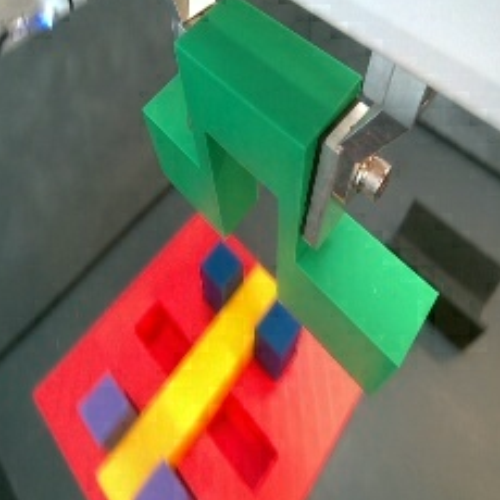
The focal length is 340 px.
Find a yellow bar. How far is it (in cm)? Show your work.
Position in the image: (192, 388)
Opposite edges: (170, 374), (216, 410)
Span in pixels = sqrt((216 - 170)**2 + (410 - 374)**2) = 58 px
True span ~ 4.9 cm
Distance from the camera = focal length * true span / span in pixels = 340 * 4.9 / 58 = 28.7 cm
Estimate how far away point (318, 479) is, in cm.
33.8
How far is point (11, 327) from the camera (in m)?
0.398
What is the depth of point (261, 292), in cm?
33.7
